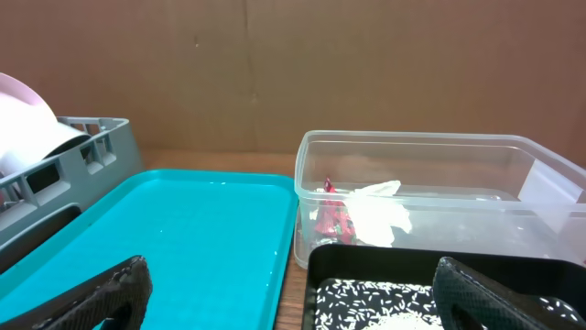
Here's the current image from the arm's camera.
- What two moves in the plane normal to the approach direction would put the TCP in line with the black tray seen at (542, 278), in metres? Just the number. Count right and down as positive.
= [0.247, 0.151]
- In the direction the gripper is pointing, how far off is the black tray, in metres? Just the number.
= 0.147
